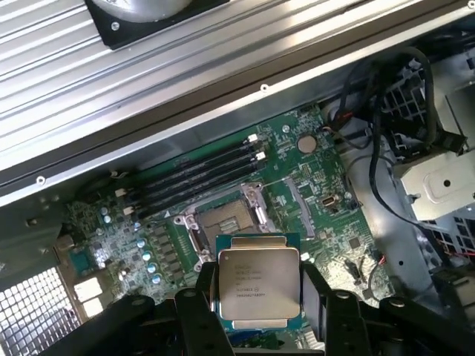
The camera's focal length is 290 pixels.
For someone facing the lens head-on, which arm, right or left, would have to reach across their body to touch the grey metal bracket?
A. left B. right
B. right
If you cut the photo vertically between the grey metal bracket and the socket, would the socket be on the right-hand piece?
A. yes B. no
B. no
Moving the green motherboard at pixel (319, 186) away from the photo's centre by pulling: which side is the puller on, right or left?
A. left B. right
B. right
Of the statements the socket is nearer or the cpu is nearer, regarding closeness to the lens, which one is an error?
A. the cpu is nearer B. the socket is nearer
B. the socket is nearer
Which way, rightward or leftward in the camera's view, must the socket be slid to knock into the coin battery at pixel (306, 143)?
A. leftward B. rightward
B. rightward
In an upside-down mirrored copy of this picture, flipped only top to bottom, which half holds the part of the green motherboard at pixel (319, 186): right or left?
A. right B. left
A. right
